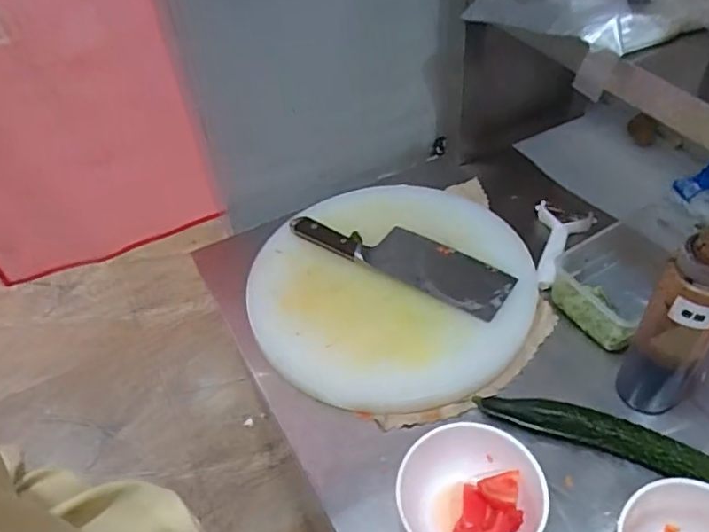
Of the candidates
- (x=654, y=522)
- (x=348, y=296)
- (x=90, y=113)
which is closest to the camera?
(x=654, y=522)

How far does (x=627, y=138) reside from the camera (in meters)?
0.994

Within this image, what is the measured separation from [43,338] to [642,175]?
6.066ft

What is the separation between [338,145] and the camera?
3.239 feet

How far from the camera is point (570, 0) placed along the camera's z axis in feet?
2.117

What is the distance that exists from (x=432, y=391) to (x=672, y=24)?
0.470m

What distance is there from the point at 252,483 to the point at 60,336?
2.875ft

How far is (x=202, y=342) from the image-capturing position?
1.797 meters

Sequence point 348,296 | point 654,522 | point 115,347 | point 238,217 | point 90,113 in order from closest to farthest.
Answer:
point 654,522
point 348,296
point 90,113
point 238,217
point 115,347

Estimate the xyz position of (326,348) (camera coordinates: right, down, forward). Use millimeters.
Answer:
(-32, 98, 702)

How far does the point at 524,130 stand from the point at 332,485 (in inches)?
28.27

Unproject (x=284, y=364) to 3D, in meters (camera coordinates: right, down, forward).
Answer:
(-0.082, 0.116, 0.694)

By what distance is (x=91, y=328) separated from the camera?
6.361 feet

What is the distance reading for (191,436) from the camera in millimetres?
1639

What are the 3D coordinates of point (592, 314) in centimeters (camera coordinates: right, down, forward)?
(29.5, 6.0, 70.4)

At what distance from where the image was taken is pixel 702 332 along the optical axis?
534mm

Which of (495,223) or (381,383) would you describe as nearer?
(381,383)

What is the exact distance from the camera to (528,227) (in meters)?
0.915

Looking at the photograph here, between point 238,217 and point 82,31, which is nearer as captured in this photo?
point 82,31

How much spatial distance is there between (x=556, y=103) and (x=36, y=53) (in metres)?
0.772

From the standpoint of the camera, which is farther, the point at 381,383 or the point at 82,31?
the point at 82,31

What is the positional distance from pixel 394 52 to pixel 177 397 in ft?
3.713

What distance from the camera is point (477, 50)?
2.726ft
